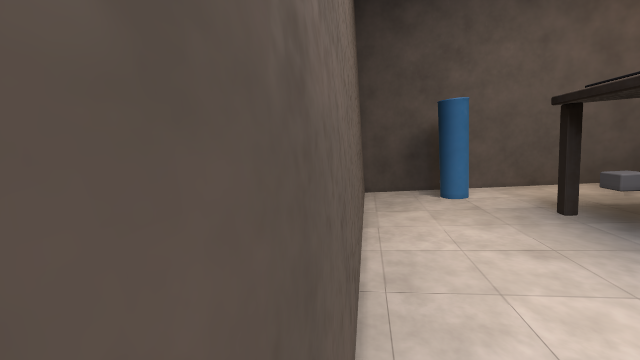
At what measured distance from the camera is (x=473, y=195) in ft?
8.256

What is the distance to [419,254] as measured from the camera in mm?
1316

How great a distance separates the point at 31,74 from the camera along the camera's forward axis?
1.99 inches

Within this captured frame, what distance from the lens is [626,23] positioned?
243.8 cm

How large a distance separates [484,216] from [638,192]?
1.514m

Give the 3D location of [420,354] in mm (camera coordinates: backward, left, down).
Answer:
(-704, -268, 465)

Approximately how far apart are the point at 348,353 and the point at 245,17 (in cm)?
62.3

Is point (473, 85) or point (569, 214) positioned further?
point (473, 85)

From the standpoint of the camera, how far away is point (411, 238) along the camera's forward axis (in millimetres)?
1538

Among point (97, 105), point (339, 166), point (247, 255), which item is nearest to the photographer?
point (97, 105)

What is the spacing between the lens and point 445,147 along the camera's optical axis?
94.73 inches

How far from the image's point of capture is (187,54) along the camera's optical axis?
3.77 inches

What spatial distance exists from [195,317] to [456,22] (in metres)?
3.380

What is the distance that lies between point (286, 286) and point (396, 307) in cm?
85.7

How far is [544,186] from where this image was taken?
8.784 ft

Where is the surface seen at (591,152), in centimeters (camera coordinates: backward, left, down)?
(-262.5, -269.8, -27.3)

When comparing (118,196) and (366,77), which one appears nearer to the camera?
(118,196)

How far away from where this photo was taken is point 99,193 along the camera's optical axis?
62 mm

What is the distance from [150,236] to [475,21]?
3.431 meters

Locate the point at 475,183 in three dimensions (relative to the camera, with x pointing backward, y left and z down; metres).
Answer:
(-2.852, -1.679, 0.038)

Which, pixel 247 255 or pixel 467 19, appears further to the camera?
pixel 467 19

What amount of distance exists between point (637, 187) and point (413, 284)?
8.479 ft

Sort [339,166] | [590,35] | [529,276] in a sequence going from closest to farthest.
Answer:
1. [339,166]
2. [529,276]
3. [590,35]
